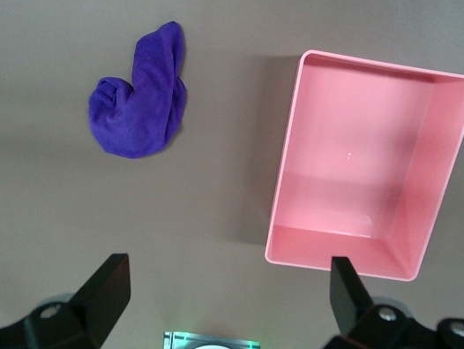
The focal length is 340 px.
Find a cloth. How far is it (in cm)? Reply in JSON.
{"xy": [141, 98], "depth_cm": 52.1}
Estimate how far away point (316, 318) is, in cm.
67.6
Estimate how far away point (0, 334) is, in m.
0.102
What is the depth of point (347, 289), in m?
0.120
